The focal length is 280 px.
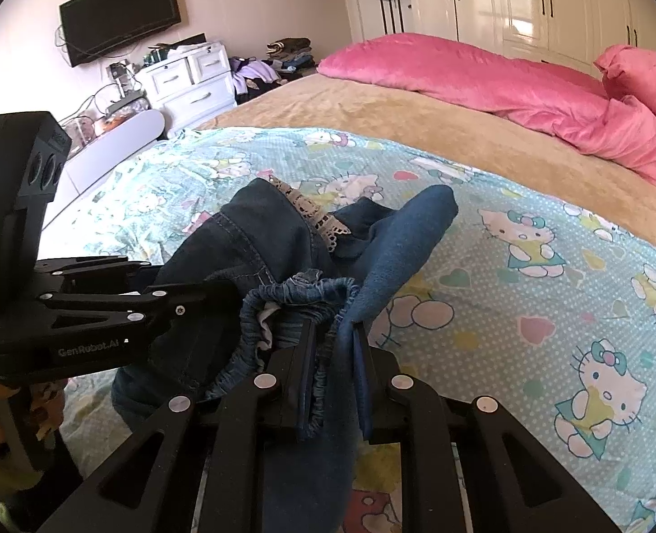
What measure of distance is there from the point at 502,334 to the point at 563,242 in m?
0.158

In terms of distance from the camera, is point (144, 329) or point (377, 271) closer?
point (144, 329)

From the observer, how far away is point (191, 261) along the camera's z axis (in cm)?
15.3

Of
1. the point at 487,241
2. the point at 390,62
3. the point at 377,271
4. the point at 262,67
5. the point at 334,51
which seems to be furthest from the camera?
the point at 334,51

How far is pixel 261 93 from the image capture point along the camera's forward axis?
59.09 inches

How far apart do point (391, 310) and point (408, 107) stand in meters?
0.600

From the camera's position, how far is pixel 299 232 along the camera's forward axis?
0.170 metres

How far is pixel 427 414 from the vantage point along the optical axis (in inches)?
2.43

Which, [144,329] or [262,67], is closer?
[144,329]

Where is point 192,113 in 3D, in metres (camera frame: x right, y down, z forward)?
(-0.796, -0.895, 1.309)

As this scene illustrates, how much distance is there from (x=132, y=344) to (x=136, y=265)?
8.3cm

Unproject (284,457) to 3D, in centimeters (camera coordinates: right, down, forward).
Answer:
(-1.9, 8.6, 10.2)

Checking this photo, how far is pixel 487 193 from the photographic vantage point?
30.9 cm

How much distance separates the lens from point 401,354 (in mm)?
192

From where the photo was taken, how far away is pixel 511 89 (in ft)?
1.536

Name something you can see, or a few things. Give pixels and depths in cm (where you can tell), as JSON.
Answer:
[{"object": "wall television", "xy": [117, 15]}, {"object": "gathered elastic waistband", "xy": [302, 290], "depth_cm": 13.5}, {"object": "white dresser", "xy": [190, 83], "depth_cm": 121.6}]

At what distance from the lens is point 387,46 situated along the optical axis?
2.710 feet

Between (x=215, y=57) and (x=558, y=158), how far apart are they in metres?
1.770
